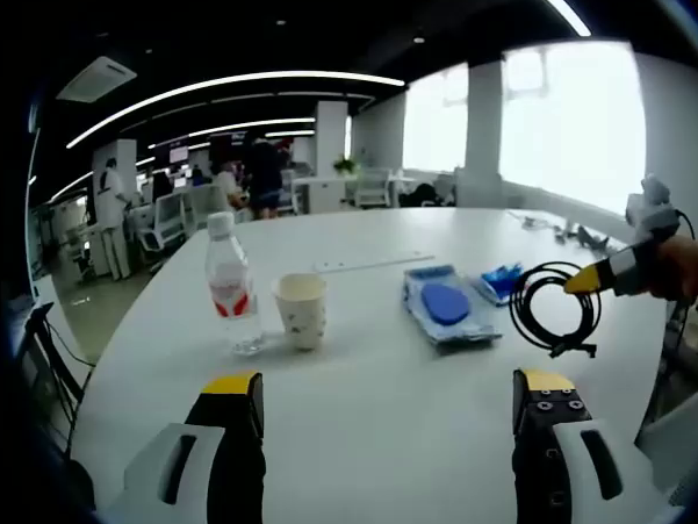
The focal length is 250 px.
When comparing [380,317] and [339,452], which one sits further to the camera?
[380,317]

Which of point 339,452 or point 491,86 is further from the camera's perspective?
point 491,86

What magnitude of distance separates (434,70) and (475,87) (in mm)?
1080

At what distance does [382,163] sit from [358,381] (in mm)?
5350

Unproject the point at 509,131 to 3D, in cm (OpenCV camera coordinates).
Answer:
(173.2, -149.7, 205.0)

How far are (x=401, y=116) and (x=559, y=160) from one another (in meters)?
3.327

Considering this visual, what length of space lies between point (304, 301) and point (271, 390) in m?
0.109

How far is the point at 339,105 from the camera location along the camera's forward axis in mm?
5042

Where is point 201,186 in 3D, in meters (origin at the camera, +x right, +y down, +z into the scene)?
(-1.617, -0.808, 2.233)

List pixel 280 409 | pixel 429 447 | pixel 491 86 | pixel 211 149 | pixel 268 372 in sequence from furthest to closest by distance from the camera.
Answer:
pixel 211 149 > pixel 491 86 > pixel 268 372 > pixel 280 409 > pixel 429 447

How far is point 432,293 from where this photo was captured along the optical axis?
1.293 feet

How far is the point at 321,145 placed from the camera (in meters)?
5.199

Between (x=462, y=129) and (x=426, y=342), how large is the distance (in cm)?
345.5

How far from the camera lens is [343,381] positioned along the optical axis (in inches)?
9.87

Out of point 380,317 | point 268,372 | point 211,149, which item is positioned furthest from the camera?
point 211,149

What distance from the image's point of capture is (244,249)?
674mm

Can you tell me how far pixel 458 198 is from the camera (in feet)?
4.532

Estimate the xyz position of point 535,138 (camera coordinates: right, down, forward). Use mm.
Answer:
(1852, -1304, 1748)

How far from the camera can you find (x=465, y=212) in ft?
3.763

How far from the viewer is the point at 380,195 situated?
3.433 metres

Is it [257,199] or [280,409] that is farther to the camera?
[257,199]

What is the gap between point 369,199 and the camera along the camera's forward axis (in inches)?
134.88

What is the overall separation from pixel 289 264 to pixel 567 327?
22.81 inches
